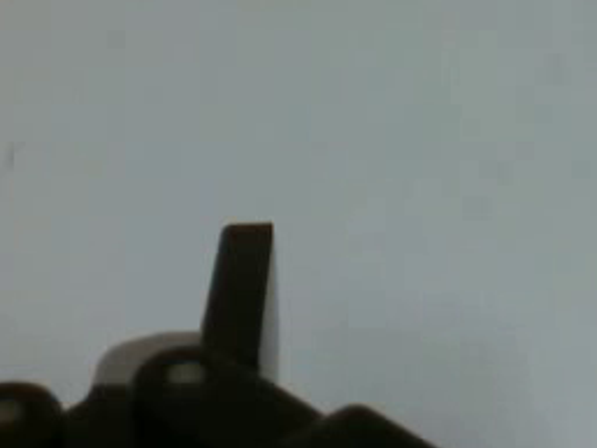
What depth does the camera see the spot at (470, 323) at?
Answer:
Around 30.3 centimetres.
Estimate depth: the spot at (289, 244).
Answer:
Around 30.8 centimetres.
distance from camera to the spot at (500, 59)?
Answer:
Around 32.3 centimetres.
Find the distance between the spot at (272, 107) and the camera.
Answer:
Around 31.9 centimetres.
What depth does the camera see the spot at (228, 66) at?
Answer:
Around 32.2 centimetres.
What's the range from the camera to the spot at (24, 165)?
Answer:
Around 31.4 centimetres.
